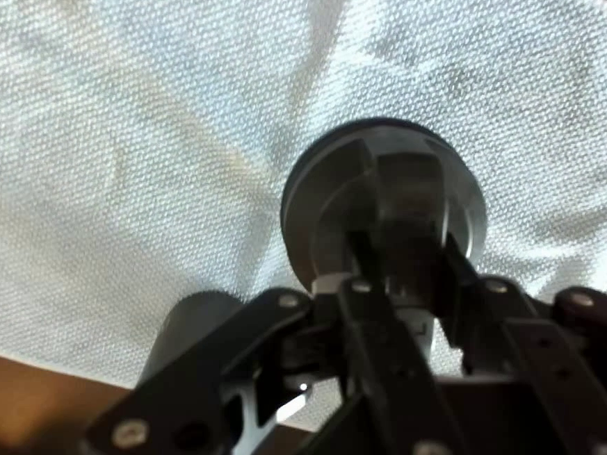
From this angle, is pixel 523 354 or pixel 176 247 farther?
pixel 176 247

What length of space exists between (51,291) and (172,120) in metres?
0.181

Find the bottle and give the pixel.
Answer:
(190,329)

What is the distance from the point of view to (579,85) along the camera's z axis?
0.361m

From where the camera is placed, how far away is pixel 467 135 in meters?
0.374

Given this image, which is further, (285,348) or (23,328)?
(23,328)

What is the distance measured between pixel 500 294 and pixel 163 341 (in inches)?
12.25

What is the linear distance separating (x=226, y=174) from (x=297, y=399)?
280mm

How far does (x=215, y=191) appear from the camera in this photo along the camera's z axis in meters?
0.389

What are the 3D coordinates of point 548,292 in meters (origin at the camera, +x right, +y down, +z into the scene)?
(0.209, 0.055, 0.433)

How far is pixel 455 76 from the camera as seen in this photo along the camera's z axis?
356 mm

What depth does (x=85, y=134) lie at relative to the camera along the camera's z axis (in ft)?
1.207

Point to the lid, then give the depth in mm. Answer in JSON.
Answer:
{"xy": [335, 178], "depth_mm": 169}

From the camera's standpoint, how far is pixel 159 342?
15.35 inches

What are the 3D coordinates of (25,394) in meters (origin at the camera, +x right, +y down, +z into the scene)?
(-0.251, 0.151, 0.466)

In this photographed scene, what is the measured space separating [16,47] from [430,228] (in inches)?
12.75

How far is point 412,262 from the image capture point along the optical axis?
151 millimetres

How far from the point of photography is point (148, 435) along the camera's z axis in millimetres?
82

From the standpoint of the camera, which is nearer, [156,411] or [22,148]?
[156,411]
